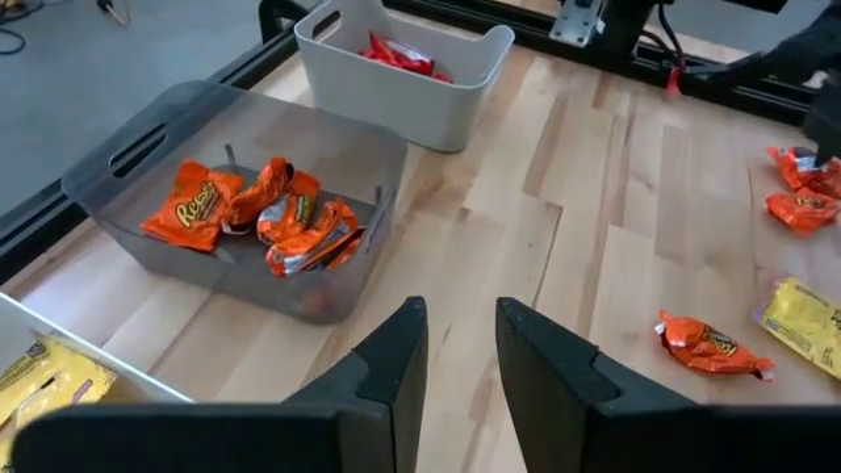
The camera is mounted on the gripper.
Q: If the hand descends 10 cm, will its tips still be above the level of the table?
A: yes
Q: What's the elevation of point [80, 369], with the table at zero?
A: 4.5 cm
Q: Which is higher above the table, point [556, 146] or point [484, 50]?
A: point [484, 50]
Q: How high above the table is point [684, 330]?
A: 2.0 cm
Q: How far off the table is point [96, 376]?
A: 4.7 cm
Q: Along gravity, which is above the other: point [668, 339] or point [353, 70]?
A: point [353, 70]
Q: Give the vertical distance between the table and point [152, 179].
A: 3.6 cm
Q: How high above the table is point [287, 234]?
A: 1.7 cm
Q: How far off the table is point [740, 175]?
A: 0.0 cm
